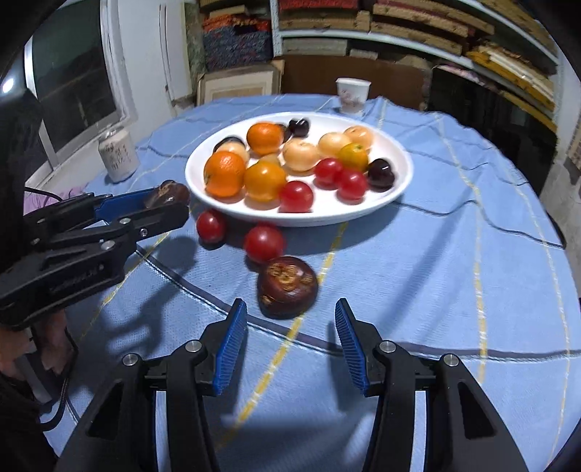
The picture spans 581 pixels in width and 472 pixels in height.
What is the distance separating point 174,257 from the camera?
0.182 m

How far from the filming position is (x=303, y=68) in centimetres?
100.7

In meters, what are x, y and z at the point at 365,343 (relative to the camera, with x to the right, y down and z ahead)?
(0.029, 0.039, 0.081)

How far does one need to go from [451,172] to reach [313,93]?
1.155m

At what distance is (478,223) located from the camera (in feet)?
0.583

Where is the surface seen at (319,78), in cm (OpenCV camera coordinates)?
(16.1, -98.6, 102.5)

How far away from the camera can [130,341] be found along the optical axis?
128 mm

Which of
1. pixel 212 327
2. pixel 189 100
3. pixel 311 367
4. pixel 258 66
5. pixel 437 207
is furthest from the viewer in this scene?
pixel 189 100

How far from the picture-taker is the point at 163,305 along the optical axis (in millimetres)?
150

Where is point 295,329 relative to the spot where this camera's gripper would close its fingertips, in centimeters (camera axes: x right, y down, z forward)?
(0.1, 1.6, 0.9)

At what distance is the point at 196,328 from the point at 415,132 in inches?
19.29

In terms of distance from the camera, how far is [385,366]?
6.9 centimetres

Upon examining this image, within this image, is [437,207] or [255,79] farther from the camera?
[255,79]

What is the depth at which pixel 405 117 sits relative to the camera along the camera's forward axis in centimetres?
43.7

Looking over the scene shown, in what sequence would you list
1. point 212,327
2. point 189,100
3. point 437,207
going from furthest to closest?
1. point 189,100
2. point 437,207
3. point 212,327

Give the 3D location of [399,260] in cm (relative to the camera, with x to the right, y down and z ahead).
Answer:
(8.8, 1.0, 16.9)

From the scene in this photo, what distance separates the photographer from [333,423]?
9.5 cm

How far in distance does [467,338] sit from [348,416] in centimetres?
10.5

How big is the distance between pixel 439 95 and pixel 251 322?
1.327 meters

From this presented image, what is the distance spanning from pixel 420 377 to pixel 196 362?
0.082 m

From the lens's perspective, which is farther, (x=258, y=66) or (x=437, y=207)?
(x=258, y=66)

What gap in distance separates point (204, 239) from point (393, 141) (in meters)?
0.250

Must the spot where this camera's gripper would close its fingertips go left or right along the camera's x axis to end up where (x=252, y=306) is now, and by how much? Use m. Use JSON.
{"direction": "left", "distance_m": 0.028}

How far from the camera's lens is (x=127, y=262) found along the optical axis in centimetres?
17.9

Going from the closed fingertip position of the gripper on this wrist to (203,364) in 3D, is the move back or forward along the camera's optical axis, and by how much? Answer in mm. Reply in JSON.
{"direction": "back", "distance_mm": 61}

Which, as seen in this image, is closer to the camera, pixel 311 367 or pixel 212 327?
pixel 212 327

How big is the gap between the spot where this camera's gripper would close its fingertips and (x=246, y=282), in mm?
50
